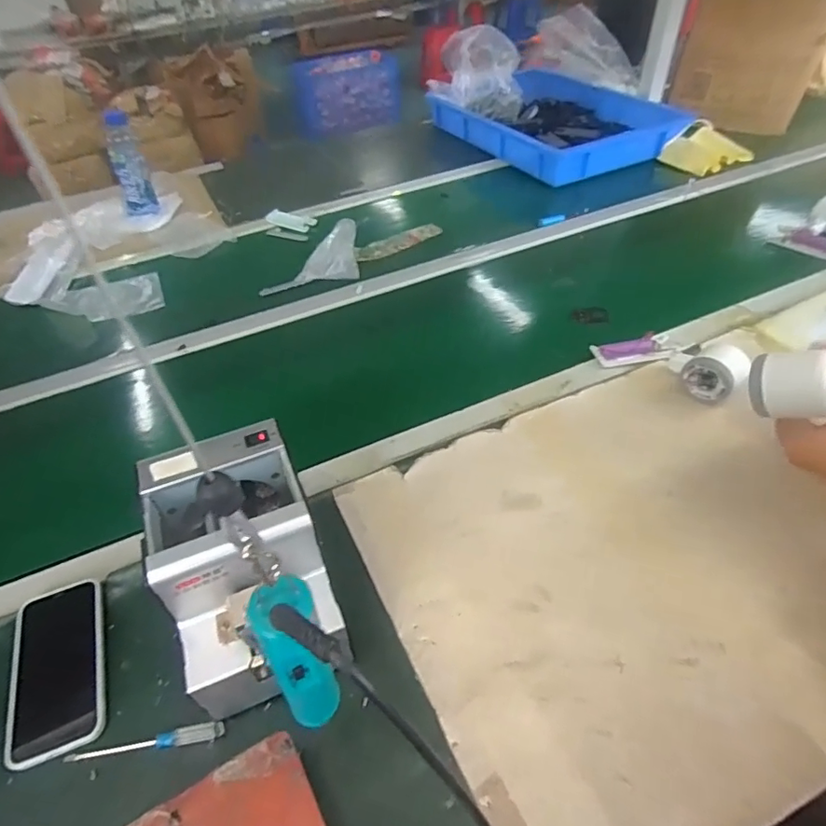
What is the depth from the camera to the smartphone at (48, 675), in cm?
46.8
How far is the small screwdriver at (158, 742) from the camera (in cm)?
42.4
